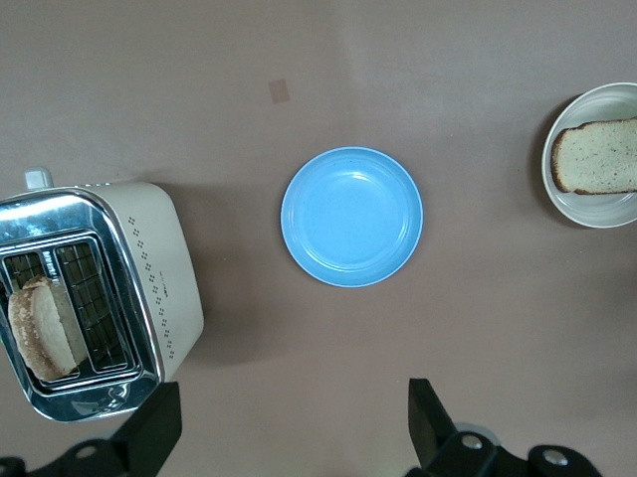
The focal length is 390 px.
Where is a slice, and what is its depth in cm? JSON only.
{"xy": [593, 154], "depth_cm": 53.8}
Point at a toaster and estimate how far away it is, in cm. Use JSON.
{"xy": [106, 240], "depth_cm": 38.0}
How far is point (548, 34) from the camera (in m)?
0.522
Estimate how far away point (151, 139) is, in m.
0.536
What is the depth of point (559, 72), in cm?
53.2
